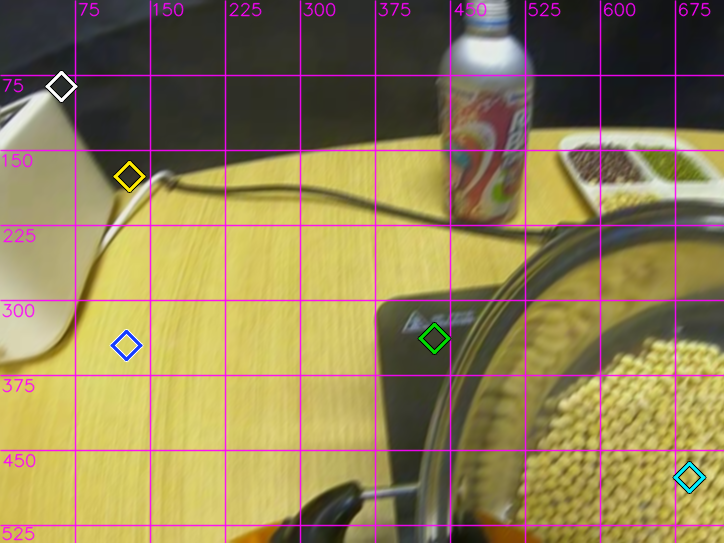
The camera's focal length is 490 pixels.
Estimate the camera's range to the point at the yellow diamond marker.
Around 55.8 centimetres
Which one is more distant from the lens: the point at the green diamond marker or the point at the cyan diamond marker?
The point at the green diamond marker
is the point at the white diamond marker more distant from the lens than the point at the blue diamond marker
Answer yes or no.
Yes
